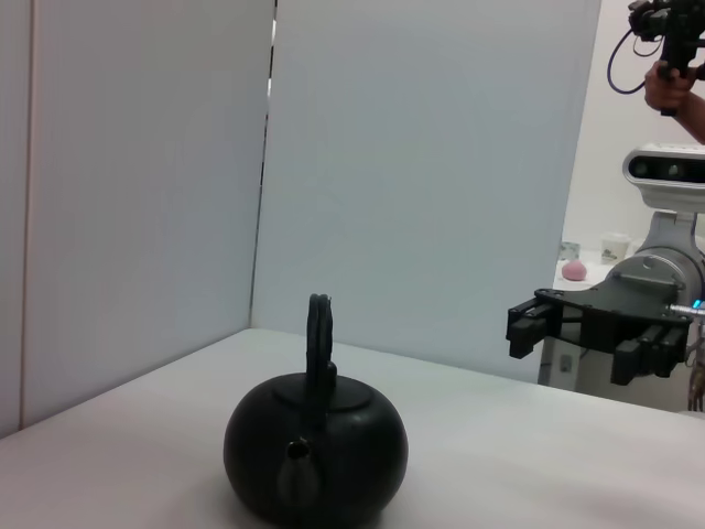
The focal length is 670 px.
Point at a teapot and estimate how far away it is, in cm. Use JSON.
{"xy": [316, 451], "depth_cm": 44.6}
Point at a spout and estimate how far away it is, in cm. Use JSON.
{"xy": [300, 479], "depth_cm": 44.3}
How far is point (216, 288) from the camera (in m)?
0.84
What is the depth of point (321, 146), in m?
0.88
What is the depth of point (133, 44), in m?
0.62
